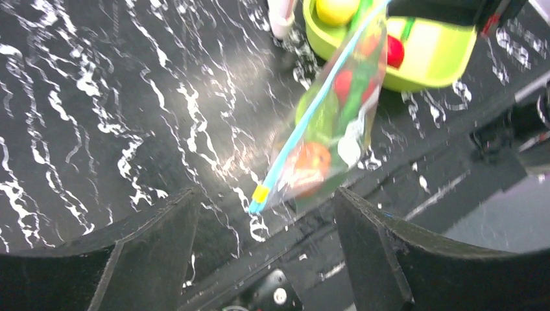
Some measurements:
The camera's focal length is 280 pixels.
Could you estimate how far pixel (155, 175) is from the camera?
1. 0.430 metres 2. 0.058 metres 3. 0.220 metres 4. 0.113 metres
1

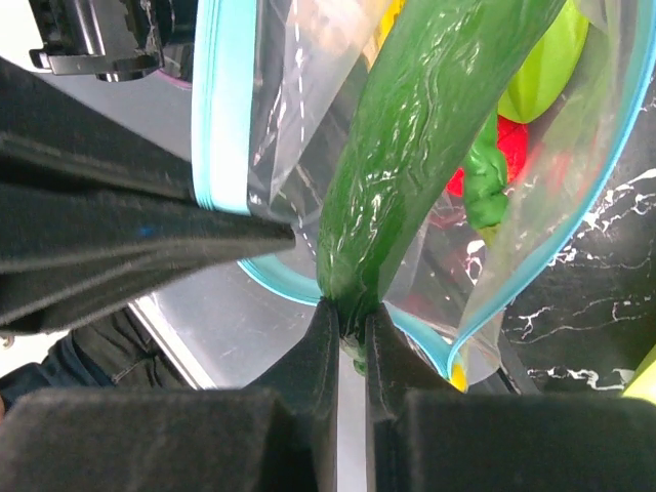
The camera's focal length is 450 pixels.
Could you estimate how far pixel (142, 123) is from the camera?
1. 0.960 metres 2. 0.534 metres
2

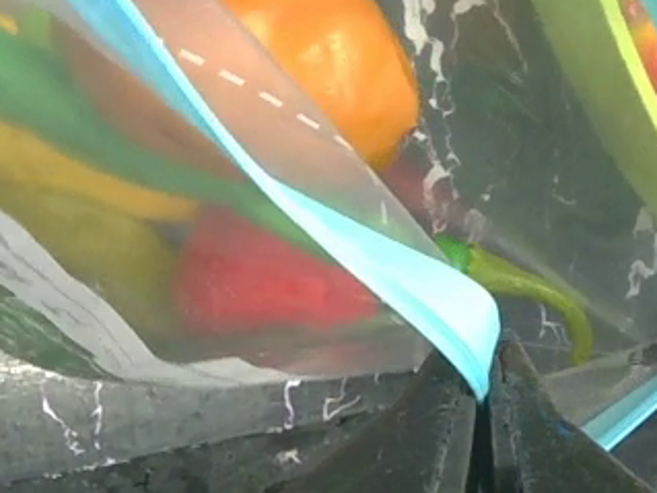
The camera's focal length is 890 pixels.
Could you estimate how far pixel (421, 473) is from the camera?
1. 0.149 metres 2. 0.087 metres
2

